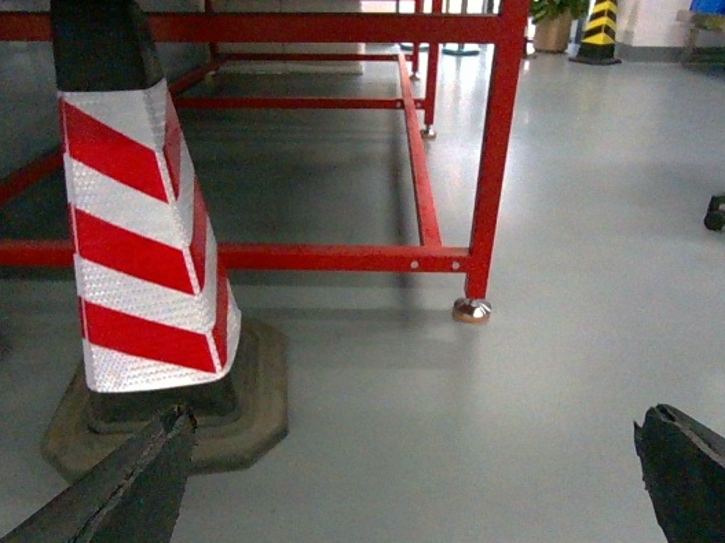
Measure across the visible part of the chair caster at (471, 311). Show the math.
True span ≈ 7.7 cm
Endpoints: (453, 311), (490, 311)
Apparent span = 490 - 453 = 37 px
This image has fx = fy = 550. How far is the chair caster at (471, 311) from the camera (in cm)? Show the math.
Distance from the camera = focal length * true span / apparent span = 550 * 7.7 / 37 = 114.5 cm
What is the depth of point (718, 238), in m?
1.499
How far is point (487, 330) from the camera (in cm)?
112.0
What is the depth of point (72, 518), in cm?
7.2
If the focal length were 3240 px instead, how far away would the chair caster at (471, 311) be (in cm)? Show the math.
Distance from the camera = focal length * true span / apparent span = 3240 * 7.7 / 37 = 674.3 cm
